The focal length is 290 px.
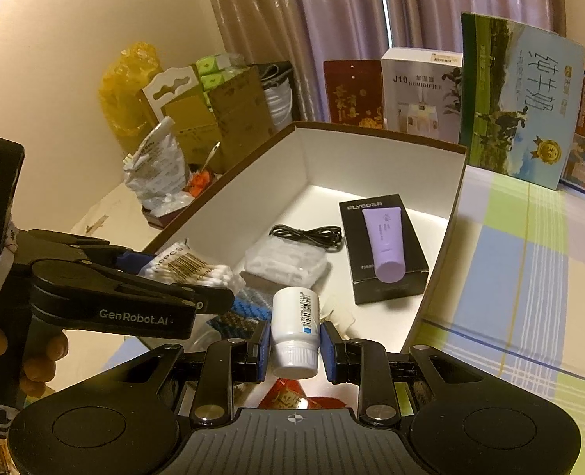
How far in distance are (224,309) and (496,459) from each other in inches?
6.31

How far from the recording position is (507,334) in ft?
0.752

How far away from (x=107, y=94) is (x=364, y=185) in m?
1.327

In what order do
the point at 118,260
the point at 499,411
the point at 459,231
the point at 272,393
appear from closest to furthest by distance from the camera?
the point at 499,411 → the point at 118,260 → the point at 272,393 → the point at 459,231

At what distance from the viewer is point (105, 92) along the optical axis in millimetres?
1051

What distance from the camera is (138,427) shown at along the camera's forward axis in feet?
0.147

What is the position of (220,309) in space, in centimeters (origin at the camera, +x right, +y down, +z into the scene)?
(-4.3, 4.3, 16.9)

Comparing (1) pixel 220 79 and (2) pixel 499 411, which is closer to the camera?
(2) pixel 499 411

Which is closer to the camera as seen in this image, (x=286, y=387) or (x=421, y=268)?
(x=286, y=387)

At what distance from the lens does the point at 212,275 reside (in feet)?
0.624

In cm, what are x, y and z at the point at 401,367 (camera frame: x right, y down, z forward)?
(3.5, 4.2, 8.3)

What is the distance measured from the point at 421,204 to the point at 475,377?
13.27 inches

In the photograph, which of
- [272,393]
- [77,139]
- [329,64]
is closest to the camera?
[272,393]

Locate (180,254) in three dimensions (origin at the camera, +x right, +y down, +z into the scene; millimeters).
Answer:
(-82, 11, 204)

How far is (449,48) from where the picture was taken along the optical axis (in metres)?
0.931

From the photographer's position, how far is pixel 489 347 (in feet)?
0.747

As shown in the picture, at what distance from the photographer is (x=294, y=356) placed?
0.117 meters

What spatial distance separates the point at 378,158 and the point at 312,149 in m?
0.102

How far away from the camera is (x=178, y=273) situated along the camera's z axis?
0.191 metres

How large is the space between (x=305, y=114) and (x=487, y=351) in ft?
5.047

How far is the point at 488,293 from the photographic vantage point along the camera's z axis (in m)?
0.269

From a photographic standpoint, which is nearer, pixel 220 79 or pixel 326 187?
pixel 326 187

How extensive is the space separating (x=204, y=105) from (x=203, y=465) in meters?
1.090
